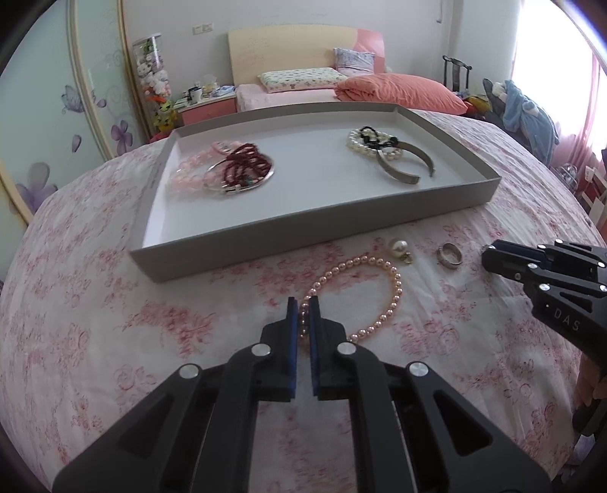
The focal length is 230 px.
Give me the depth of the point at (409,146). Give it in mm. 226
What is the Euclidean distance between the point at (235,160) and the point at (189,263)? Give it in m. 0.117
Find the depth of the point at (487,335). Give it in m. 0.109
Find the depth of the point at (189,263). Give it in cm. 13.3
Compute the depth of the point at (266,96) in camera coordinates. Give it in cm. 134.8
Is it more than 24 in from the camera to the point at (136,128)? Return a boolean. True
